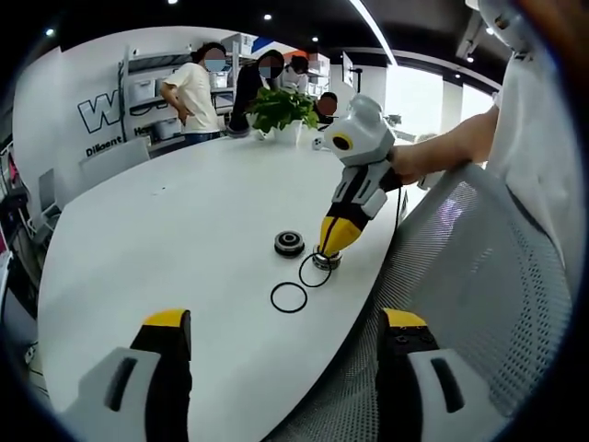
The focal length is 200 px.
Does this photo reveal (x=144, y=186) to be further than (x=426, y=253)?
Yes

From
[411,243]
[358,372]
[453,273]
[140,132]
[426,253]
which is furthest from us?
[140,132]

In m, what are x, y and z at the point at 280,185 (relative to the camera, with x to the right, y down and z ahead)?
(-0.027, -0.099, 0.490)

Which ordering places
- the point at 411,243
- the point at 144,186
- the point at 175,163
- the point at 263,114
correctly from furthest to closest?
the point at 263,114
the point at 175,163
the point at 144,186
the point at 411,243

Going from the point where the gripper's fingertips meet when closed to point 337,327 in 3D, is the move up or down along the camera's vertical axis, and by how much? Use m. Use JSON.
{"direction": "down", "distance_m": 0.054}

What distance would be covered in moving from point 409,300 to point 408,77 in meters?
5.930

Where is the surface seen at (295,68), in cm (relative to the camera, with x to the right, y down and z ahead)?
(4.9, -147.2, 140.2)

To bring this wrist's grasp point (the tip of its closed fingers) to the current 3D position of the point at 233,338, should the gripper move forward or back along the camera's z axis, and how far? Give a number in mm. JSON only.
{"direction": "forward", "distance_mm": 59}

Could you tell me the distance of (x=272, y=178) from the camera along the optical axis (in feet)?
1.755

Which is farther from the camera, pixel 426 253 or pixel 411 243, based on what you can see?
pixel 411 243

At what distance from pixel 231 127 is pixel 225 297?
1259mm

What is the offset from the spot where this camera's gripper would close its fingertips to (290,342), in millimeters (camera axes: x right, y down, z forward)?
(-4, 63, 59)

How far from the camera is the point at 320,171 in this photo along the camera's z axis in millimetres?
582

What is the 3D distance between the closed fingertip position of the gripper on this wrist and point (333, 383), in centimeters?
10.5

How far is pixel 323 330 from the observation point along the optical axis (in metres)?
0.186

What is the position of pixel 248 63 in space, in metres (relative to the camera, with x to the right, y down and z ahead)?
(-0.646, -2.445, 2.139)

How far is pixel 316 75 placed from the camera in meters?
3.570

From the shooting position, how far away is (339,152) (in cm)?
23.6

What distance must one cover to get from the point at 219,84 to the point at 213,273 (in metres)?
2.621

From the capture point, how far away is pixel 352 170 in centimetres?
25.2

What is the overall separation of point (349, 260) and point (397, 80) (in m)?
5.871

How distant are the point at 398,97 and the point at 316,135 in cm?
471.0

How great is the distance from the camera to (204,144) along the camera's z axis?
1.056 meters

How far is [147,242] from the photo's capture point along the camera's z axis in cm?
29.4

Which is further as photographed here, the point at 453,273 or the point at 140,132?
the point at 140,132

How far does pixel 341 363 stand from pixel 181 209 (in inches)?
16.56

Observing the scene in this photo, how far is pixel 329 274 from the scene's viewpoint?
25.1cm
